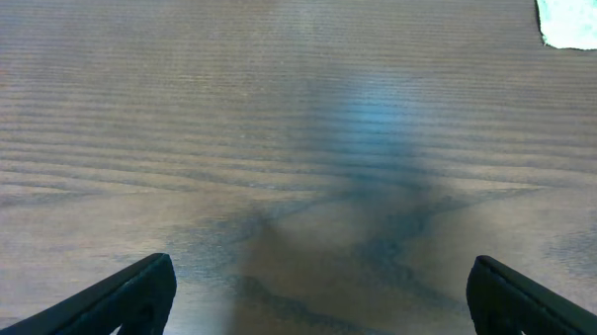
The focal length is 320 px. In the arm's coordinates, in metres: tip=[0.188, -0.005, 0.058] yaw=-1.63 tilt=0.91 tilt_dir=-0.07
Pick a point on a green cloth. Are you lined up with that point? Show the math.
Green cloth: pixel (585, 12)
Going straight down, the gripper lands at: (313, 287)
Offset right in the picture ≈ 0.206 m
Offset up in the picture ≈ 0.199 m
Picture right, in the arm's axes = (cos(yaw), sin(yaw)) = (cos(-1.63), sin(-1.63)) = (-0.059, -0.998)
Picture up, in the arm's axes = (-sin(yaw), cos(yaw)) = (0.998, -0.059)
Move = offset right × picture right + offset up × picture up = 0.206 × (-0.059, -0.998) + 0.199 × (0.998, -0.059) = (0.186, -0.217) m
Target = tip + move = (0.188, -0.005) + (0.186, -0.217) = (0.374, -0.222) m
Distance to move = √(0.186² + (-0.217)²) = 0.286 m
Lined up (within 0.02 m)? 0.286 ≥ 0.02, so no
